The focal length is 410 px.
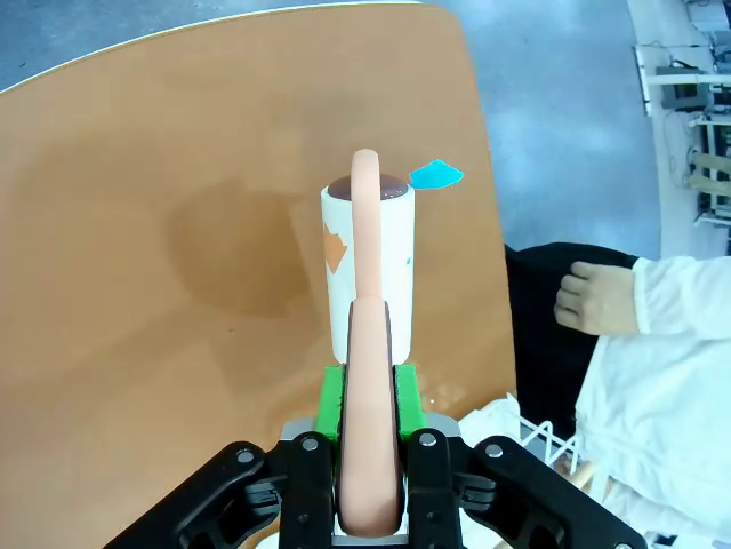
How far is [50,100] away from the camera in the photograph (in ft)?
0.560

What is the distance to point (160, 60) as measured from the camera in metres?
0.201

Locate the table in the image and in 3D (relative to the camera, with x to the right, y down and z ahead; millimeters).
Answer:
[160,229], at (-121, -30, 224)

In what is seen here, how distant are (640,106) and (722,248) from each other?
3522 millimetres

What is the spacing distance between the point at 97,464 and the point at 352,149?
28.4 cm

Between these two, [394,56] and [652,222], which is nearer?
[394,56]

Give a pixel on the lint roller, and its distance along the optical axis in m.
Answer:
[366,264], 0.156 m

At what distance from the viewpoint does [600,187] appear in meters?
1.868

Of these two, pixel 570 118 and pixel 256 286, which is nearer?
pixel 256 286

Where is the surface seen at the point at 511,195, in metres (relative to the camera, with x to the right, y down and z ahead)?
(0.564, -0.330, 1.511)

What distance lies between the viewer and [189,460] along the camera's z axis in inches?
10.04

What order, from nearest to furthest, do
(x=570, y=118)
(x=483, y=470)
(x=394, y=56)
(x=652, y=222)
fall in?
(x=483, y=470)
(x=394, y=56)
(x=570, y=118)
(x=652, y=222)

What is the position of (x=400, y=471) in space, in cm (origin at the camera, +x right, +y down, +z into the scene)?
(0.9, 4.9, 9.9)

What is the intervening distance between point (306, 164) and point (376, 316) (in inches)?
6.24

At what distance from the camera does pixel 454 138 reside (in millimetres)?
330

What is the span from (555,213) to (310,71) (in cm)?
169.4

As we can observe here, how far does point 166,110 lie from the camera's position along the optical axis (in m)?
0.211

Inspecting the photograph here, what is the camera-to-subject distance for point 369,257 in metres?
0.156

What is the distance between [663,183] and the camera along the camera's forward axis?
7.698 ft
